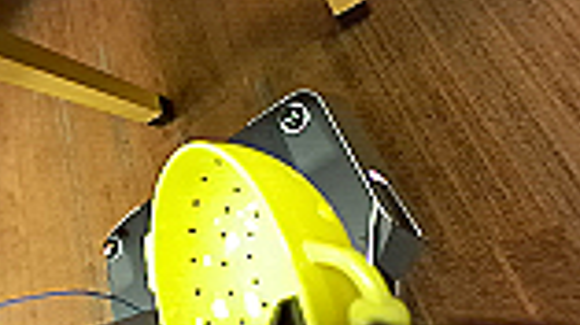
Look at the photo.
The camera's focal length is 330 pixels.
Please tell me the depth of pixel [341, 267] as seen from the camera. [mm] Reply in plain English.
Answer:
117 mm.
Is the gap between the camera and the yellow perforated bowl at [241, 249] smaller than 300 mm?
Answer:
yes
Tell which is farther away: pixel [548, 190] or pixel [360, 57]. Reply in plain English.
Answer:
Pixel [360, 57], I'd say.
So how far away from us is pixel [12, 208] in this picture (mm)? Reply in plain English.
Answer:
It's about 1651 mm away.
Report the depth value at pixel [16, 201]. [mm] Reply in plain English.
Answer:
Roughly 1637 mm from the viewpoint.
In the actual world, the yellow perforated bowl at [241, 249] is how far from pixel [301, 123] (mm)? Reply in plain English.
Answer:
Estimated: 387 mm.
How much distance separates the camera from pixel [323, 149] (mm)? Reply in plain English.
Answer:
It's about 527 mm away.
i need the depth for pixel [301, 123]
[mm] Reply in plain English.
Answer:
565 mm from the camera.
